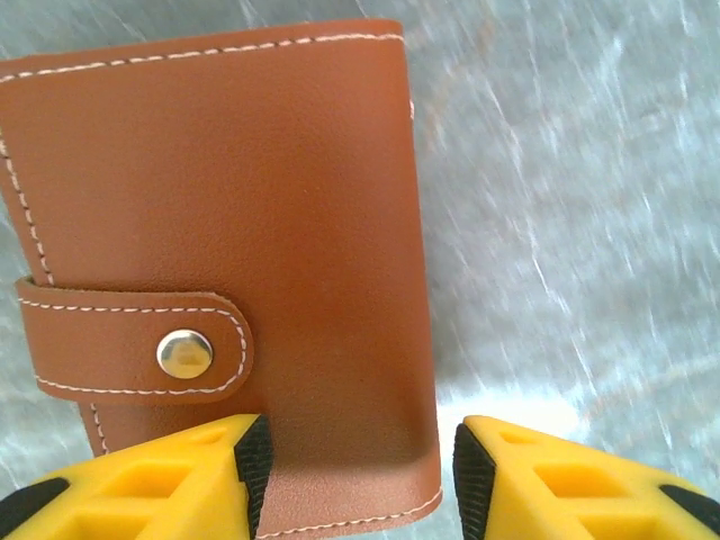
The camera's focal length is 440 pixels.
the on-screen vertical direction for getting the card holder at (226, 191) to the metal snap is down
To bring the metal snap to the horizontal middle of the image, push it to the right.
